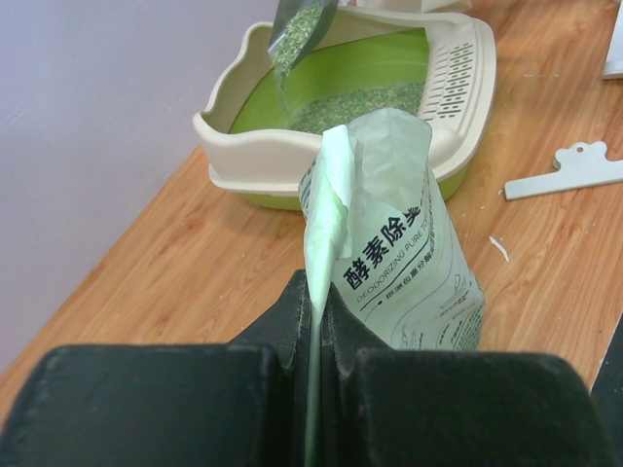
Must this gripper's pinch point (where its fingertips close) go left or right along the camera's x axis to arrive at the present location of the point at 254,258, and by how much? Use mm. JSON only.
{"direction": "left", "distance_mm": 86}

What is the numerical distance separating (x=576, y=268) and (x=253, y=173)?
34.9cm

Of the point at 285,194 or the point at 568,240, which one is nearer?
the point at 568,240

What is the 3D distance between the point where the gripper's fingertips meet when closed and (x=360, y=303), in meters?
0.032

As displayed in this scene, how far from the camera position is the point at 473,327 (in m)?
0.266

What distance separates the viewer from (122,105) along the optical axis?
0.630 m

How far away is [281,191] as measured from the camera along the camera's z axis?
44.3cm

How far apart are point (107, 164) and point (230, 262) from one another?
301 millimetres

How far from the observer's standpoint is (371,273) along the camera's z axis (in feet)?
0.551

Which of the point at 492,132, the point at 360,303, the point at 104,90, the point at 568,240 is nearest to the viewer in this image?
the point at 360,303

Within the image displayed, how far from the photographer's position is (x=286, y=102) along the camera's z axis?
645 millimetres

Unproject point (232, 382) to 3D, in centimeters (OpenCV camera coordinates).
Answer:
(-0.7, 1.2, 3.2)

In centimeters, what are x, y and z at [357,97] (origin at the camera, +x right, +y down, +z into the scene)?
(6.3, -22.0, 59.9)

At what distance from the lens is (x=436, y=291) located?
209 mm

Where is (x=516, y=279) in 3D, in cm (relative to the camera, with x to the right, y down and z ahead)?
(19.1, 4.1, 36.3)

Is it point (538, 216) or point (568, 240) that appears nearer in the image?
point (568, 240)

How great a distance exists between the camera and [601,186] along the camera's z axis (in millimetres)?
375

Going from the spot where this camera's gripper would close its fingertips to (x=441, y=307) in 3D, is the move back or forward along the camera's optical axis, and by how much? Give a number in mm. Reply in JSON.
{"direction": "forward", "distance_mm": 73}

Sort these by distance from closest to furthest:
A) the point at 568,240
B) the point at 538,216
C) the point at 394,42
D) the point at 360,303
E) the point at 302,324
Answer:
the point at 302,324
the point at 360,303
the point at 568,240
the point at 538,216
the point at 394,42

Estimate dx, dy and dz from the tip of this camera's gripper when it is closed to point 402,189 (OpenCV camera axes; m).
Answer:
(0.041, -0.041, 0.032)

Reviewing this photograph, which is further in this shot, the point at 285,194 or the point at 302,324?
the point at 285,194

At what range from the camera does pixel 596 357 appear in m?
0.304

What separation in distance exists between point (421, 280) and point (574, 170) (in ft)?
0.972

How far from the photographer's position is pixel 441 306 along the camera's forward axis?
0.222m

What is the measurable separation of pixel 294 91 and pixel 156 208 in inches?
12.79

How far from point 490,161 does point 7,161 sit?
65.8 centimetres

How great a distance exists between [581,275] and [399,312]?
0.802 feet
